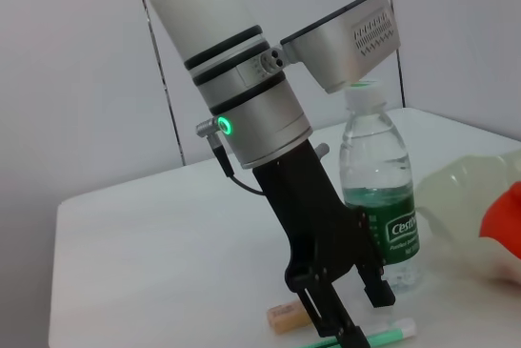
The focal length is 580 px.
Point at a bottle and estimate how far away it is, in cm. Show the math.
Location: (379, 185)
Edges: (344, 191), (412, 184)
Size in the image = √((412 - 344)² + (191 - 184)²) = 68 px
Actual size ≈ 5.6 cm
Depth = focal length × actual size / size in the image = 580 × 5.6 / 68 = 47.8 cm
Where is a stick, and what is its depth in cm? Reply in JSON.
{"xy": [381, 336], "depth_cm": 42.5}
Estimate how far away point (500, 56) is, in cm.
79.3
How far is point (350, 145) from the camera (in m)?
0.47
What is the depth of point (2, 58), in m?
0.81
